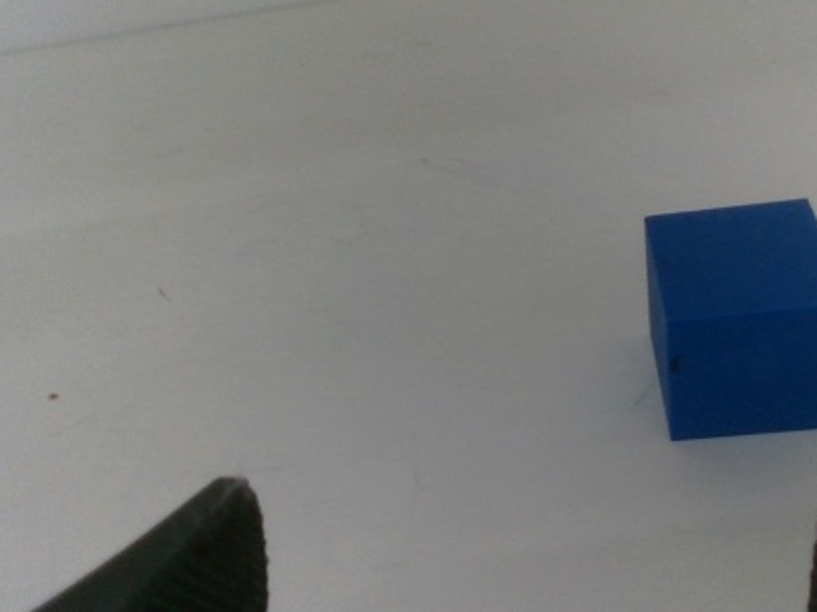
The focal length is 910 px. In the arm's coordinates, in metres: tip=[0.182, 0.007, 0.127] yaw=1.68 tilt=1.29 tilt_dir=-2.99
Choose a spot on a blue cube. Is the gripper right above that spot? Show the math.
Blue cube: at (747, 319)
Spot straight below the gripper: below the picture
Offset right in the picture ≈ 0.053 m
Offset up in the picture ≈ 0.120 m
Picture right, in the arm's axes = (cos(yaw), sin(yaw)) = (cos(1.68), sin(1.68)) = (-0.109, 0.994)
Picture up, in the arm's axes = (-sin(yaw), cos(yaw)) = (-0.994, -0.109)
Move = offset right · picture right + offset up · picture up = 0.053 · (-0.109, 0.994) + 0.120 · (-0.994, -0.109) = (-0.125, 0.040) m
Goal = tip + move = (0.182, 0.007) + (-0.125, 0.040) = (0.057, 0.047) m
Length of the move = √((-0.125)² + 0.040²) = 0.131 m
Lined up (within 0.02 m)? 0.131 ≥ 0.02, so no
